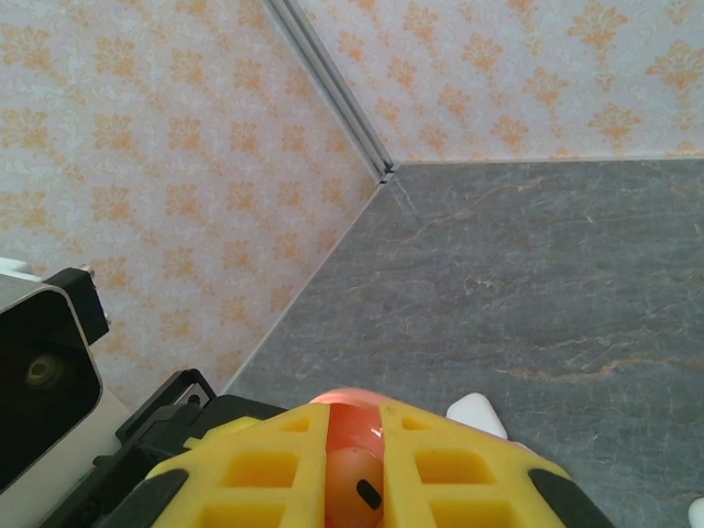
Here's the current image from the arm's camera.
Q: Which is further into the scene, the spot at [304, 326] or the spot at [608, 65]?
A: the spot at [304, 326]
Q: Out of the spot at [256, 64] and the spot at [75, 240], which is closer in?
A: the spot at [75, 240]
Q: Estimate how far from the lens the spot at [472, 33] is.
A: 0.549 m
